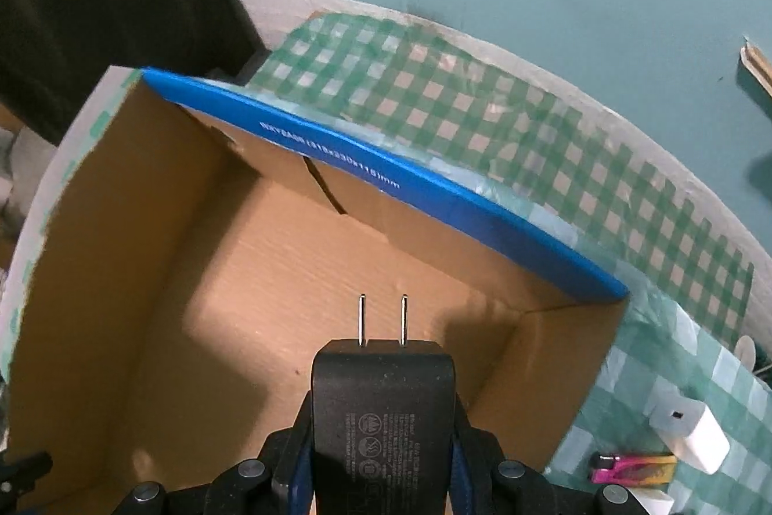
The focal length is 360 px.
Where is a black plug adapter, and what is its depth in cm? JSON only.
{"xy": [382, 396], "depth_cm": 9.0}
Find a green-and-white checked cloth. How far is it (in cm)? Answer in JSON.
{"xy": [385, 76], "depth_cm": 58.0}
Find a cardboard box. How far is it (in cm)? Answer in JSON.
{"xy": [201, 256], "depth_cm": 22.1}
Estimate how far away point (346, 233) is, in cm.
21.4
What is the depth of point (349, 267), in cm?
21.3
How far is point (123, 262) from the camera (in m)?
0.17
